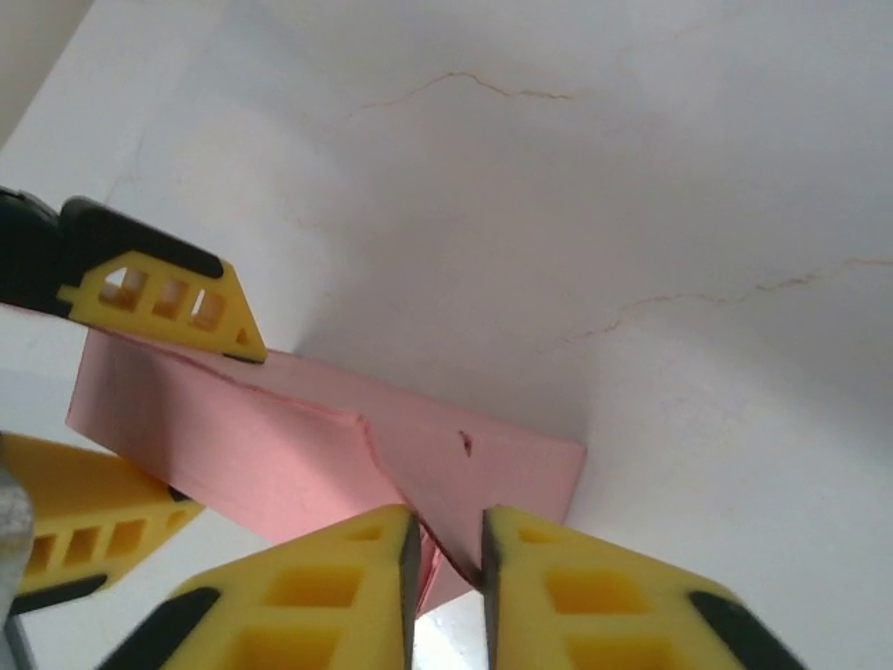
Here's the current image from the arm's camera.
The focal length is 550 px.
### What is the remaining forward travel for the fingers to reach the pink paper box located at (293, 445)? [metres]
0.033 meters

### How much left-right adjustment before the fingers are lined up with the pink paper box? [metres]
0.037 meters left

